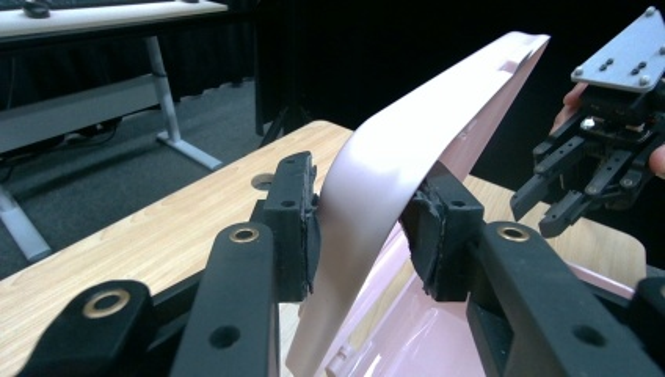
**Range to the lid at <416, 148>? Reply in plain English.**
In camera coordinates, the lid at <416, 148> has a depth of 9.2 centimetres.

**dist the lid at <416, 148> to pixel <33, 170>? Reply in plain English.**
The Euclidean distance from the lid at <416, 148> to pixel <33, 170> measures 210.7 centimetres.

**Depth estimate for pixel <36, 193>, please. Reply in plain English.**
The distance from the camera to pixel <36, 193> is 148.2 centimetres.

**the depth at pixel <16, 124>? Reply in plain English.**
The distance between the camera and pixel <16, 124> comes out to 131.4 centimetres.

